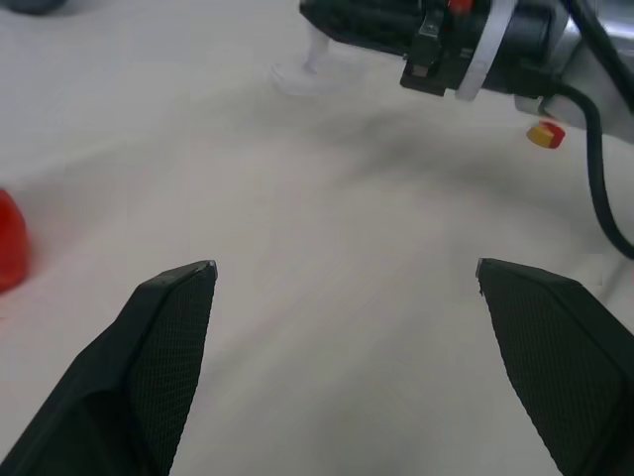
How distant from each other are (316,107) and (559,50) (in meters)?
0.217

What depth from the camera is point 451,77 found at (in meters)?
0.221

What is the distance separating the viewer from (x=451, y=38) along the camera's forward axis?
0.209 metres

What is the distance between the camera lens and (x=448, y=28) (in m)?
0.207

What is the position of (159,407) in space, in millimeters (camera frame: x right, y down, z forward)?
(-27, 29, 66)

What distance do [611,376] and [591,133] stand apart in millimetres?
212

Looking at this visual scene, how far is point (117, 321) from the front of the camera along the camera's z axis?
0.221ft

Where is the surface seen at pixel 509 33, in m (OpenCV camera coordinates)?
(0.102, -0.110, 0.206)

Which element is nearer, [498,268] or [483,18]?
[498,268]

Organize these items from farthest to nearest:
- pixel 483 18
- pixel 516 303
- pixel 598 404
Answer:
pixel 483 18
pixel 516 303
pixel 598 404

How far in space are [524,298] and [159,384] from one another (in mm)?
74

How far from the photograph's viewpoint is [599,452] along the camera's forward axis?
61 millimetres

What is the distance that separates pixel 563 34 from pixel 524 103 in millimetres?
42

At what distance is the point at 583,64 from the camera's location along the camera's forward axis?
0.203 meters

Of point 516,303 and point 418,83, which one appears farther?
point 418,83

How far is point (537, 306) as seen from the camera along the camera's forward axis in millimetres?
78

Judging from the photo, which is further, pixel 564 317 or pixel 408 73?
pixel 408 73

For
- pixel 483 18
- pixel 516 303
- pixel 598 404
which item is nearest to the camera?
pixel 598 404

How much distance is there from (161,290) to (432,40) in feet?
0.654

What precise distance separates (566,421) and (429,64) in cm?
20.1

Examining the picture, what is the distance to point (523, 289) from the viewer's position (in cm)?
8.3

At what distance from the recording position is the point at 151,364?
64 millimetres

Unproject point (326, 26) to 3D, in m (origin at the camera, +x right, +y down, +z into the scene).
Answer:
(0.005, -0.124, 0.224)
